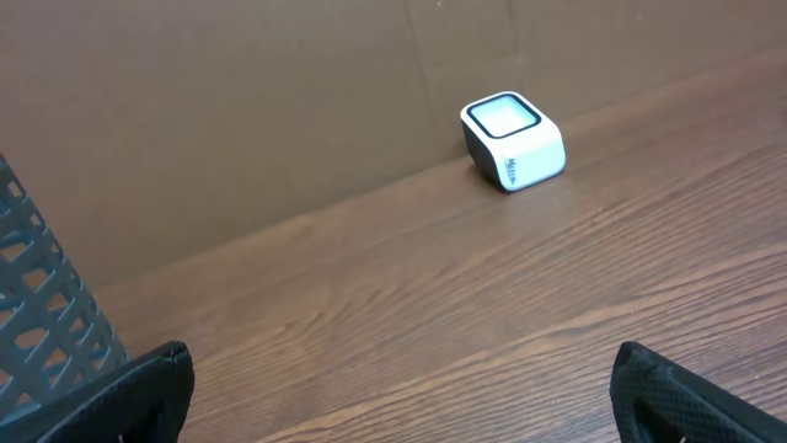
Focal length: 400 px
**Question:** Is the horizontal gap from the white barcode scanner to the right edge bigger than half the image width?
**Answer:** No

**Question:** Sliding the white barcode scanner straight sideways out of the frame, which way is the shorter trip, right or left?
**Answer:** Right

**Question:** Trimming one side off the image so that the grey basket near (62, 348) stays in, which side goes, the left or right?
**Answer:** Right

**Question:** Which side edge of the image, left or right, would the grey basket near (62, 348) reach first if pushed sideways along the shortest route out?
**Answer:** Left

